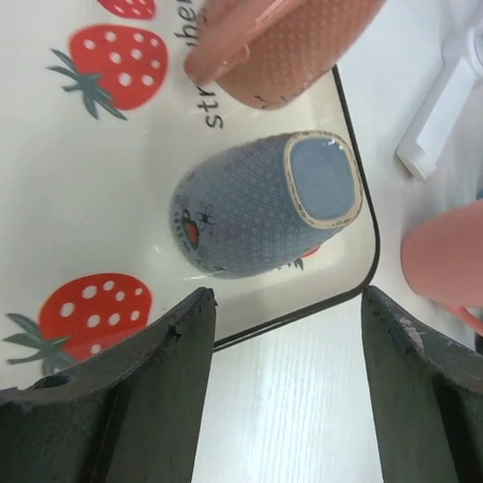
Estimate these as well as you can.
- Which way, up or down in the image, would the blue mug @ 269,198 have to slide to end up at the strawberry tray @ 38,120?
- Up.
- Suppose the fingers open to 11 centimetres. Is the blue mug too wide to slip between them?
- No.
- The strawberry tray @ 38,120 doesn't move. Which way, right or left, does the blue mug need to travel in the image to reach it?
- Left.
